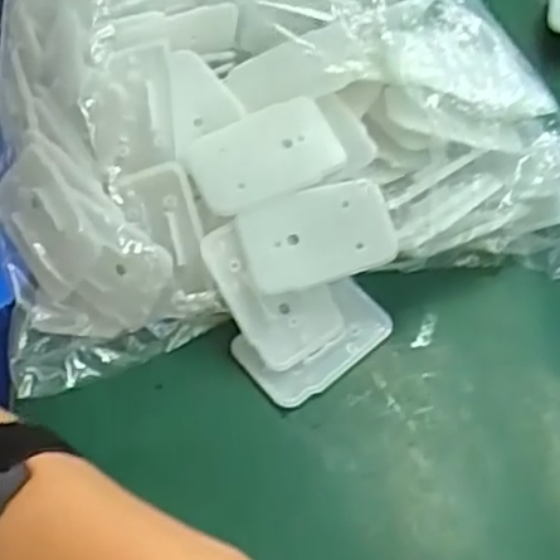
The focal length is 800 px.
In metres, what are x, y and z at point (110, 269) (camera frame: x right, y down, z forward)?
(-0.077, -0.005, 0.363)

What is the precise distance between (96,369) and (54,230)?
0.065m

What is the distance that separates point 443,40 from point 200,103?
126 millimetres

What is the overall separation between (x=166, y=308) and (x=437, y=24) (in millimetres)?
198

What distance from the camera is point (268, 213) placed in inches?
14.14

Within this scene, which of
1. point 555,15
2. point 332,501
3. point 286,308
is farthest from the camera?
point 555,15

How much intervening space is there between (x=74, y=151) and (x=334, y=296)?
13.9cm

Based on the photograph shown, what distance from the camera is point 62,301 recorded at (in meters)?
0.364

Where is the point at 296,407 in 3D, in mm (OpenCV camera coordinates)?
(7, 55, 355)

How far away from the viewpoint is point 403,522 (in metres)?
0.325

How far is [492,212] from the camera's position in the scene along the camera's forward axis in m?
0.380

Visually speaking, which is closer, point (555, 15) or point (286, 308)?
point (286, 308)

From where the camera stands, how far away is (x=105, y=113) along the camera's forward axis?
0.371m

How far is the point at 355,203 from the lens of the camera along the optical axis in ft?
1.192

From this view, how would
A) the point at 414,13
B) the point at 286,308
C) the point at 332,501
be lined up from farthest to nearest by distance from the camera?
the point at 414,13 > the point at 286,308 > the point at 332,501

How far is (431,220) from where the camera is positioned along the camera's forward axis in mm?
364

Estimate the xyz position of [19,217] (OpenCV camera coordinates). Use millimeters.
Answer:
(-121, -29, 369)

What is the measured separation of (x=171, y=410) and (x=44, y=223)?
0.103 meters

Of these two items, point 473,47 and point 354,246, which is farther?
point 473,47

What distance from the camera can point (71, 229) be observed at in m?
0.355

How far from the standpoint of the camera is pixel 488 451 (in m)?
0.345

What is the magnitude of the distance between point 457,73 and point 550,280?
0.109 m

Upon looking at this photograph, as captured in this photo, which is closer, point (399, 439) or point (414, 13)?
point (399, 439)
